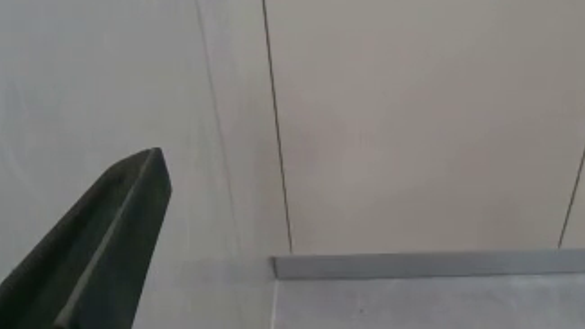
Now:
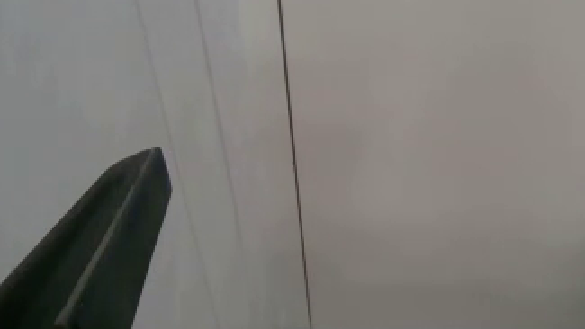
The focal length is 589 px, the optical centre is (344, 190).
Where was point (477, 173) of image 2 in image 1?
[425, 102]
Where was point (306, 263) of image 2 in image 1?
[286, 189]
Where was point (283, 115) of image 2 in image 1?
[263, 54]
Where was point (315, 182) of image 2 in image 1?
[291, 113]
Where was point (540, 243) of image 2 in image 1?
[482, 164]
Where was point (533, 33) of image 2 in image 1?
out of view
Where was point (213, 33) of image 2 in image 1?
out of view
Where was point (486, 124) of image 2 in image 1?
[429, 58]
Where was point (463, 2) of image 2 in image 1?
out of view
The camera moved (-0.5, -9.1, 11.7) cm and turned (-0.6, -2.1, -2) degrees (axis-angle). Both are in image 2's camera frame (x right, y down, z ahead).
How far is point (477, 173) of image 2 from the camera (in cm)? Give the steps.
Same point in image 1: (425, 102)
Lens distortion: small
With the camera's turn undone = (425, 102) rotated by (0.6, 2.1, 2) degrees = (450, 98)
Disparity in y = 98 − 173 = -75 px
Pixels from centre = 98 − 190 = -92 px
Depth = (focal length × move down − pixels from centre × move ahead) / disparity = (589 × (-9.1) − (-92) × 11.7) / (-75) = (-5359.9 − (-1076.4)) / (-75) = -4283.5 / (-75) = 57.1 cm
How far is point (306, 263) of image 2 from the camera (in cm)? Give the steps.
Same point in image 1: (286, 189)
Lens distortion: small
With the camera's turn undone = (286, 189) rotated by (0.6, 2.1, 2) degrees = (308, 181)
Disparity in y = 181 − 263 = -82 px
Pixels from centre = 181 − 190 = -9 px
Depth = (focal length × move down − pixels from centre × move ahead) / disparity = (589 × (-9.1) − (-9) × 11.7) / (-82) = (-5359.9 − (-105.3)) / (-82) = -5254.6 / (-82) = 64.1 cm
